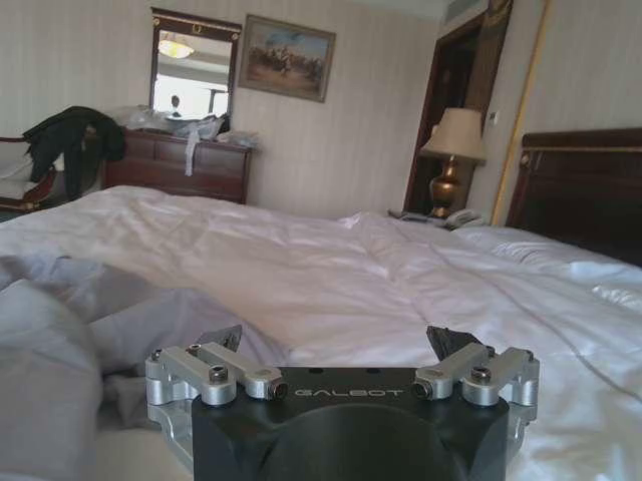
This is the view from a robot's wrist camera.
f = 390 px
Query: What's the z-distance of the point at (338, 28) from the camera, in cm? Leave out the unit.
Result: 357.5
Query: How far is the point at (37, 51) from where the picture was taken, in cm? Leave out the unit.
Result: 330.6
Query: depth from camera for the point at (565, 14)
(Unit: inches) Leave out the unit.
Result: 81.6
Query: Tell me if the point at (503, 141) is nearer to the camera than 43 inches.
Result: nope
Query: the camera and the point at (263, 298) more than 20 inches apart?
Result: yep
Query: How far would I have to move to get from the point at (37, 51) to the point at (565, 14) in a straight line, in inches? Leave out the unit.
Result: 154.0
